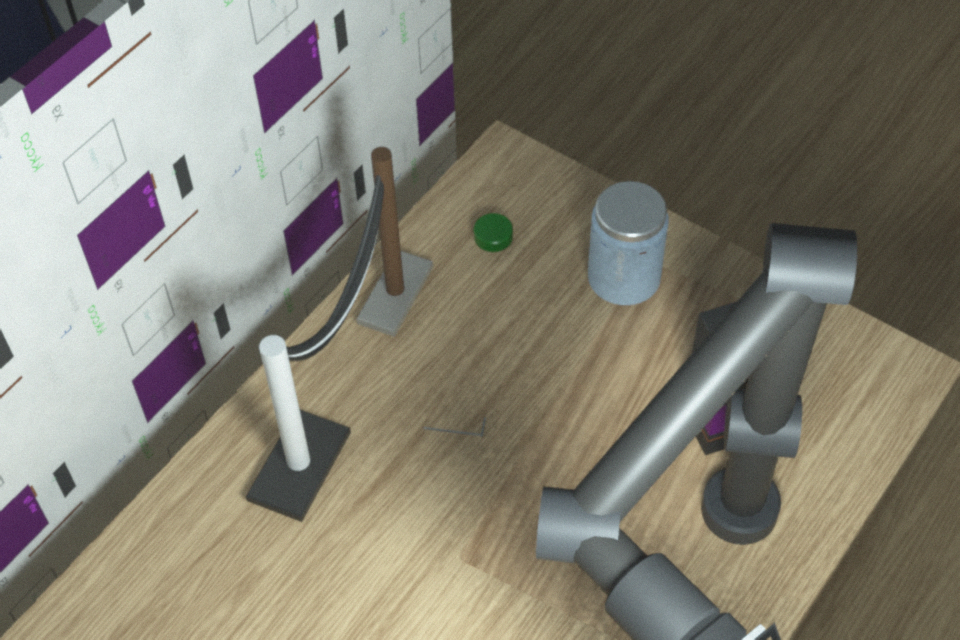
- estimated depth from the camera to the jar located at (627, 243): 175 cm
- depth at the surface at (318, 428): 174 cm
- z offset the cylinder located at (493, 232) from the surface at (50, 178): 45 cm
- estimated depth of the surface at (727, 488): 162 cm
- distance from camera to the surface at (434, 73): 199 cm
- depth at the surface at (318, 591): 164 cm
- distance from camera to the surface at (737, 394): 151 cm
